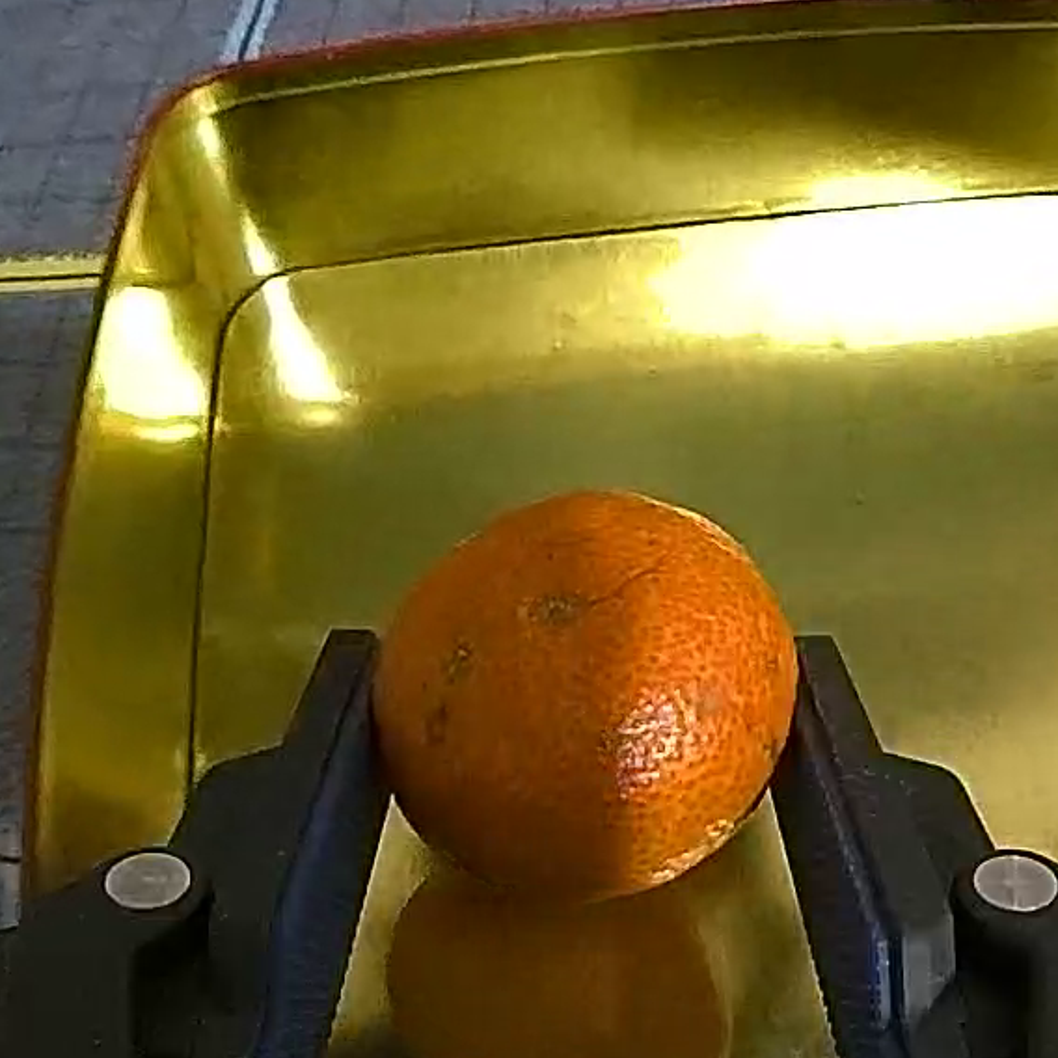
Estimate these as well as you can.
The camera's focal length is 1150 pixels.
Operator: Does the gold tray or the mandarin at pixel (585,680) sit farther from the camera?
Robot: The gold tray
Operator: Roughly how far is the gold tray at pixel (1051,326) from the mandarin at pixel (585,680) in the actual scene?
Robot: 5.0 inches
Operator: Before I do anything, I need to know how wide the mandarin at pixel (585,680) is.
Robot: 1.6 inches
